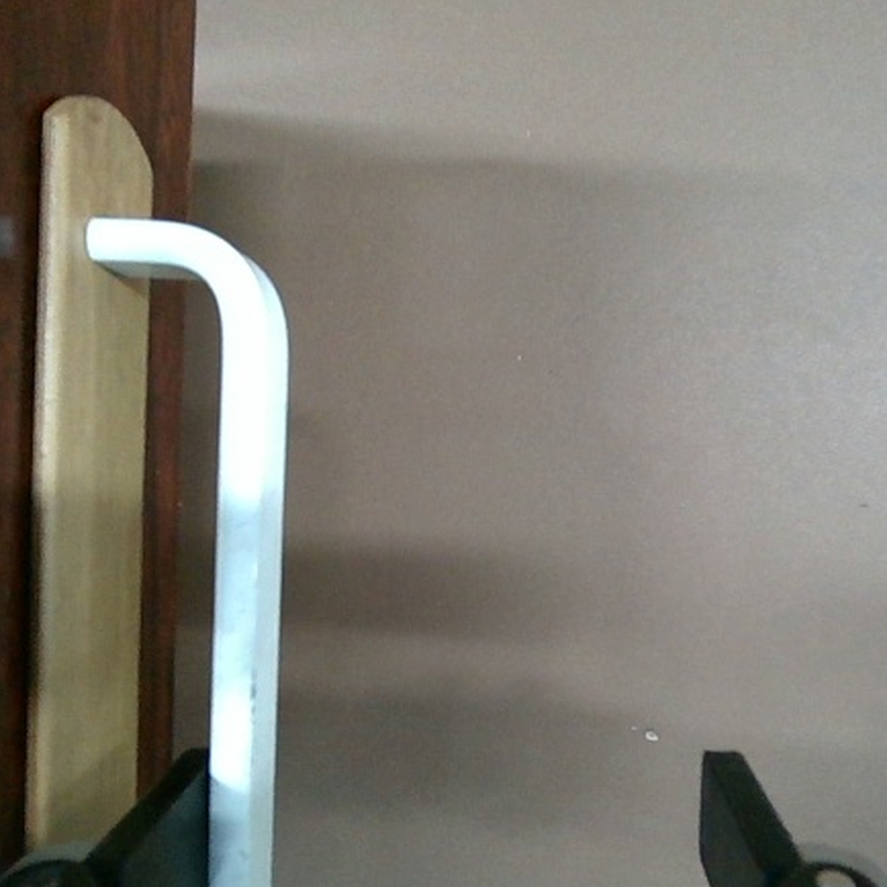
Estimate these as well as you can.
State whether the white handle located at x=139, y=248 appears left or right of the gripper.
left
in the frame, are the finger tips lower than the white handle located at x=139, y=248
yes
